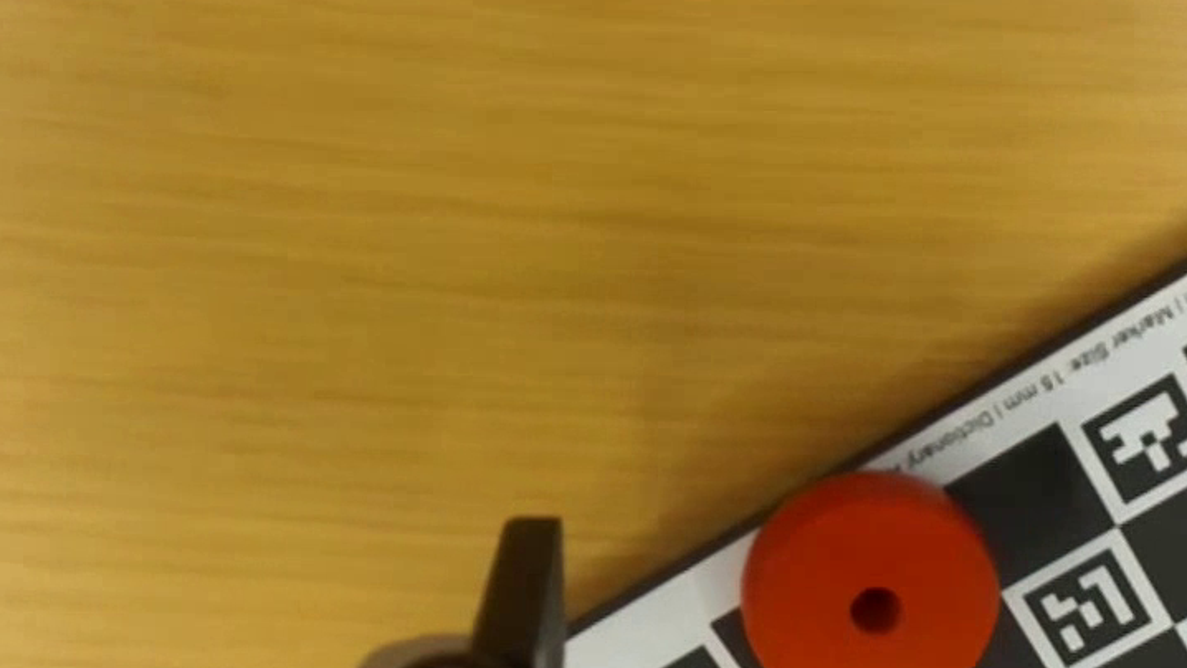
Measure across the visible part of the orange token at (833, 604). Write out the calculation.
Actual span ≈ 3.7 cm
Edges: (745, 633), (989, 555)
Span in the image = √((989 − 745)² + (633 − 555)²) = 256 px
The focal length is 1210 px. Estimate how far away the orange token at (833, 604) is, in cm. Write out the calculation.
Distance from the camera = focal length × actual span ÷ span in the image = 1210 × 3.7 ÷ 256 = 17.5 cm
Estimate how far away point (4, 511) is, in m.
0.178
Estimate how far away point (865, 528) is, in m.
0.171
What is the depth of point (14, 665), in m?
0.187
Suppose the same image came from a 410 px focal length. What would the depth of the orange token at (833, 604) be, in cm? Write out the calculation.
Distance from the camera = focal length × actual span ÷ span in the image = 410 × 3.7 ÷ 256 = 5.9 cm
